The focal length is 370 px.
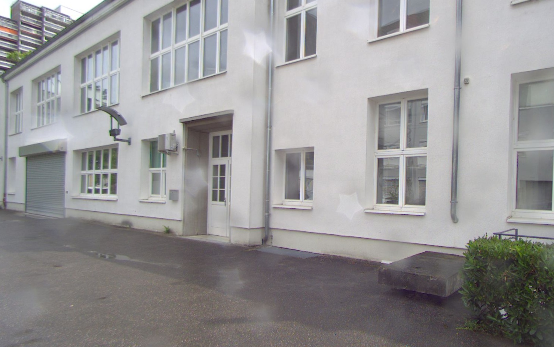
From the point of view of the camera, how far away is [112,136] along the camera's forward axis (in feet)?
45.7

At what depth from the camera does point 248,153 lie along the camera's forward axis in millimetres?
9771

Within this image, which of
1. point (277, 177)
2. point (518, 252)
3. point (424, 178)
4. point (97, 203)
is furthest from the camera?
point (97, 203)

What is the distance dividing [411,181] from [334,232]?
298 cm

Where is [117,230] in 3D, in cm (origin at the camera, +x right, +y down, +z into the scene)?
(-518, 180, 1234)

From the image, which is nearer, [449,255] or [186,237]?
[449,255]

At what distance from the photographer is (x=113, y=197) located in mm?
15080

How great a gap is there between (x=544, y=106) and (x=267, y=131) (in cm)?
622

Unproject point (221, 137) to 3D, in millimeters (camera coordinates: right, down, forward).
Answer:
(-1906, -1202, 13122)

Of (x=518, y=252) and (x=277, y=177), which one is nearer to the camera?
(x=518, y=252)

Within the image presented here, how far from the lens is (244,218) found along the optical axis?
973 cm

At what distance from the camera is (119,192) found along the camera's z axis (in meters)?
14.7

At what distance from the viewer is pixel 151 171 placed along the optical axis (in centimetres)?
1392

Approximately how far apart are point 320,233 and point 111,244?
537 centimetres

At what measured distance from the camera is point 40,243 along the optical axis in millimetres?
9862

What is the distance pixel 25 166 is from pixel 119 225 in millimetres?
13216

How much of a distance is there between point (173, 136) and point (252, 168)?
3431 millimetres

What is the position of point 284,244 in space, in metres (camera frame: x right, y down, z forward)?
(0.22, 1.79, 9.59)

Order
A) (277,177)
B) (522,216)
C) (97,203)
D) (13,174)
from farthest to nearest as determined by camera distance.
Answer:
(13,174) → (97,203) → (277,177) → (522,216)

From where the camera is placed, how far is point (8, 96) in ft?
86.0

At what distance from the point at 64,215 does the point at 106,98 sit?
5.87 meters

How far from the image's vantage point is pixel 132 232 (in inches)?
464

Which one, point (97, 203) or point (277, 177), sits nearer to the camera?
point (277, 177)
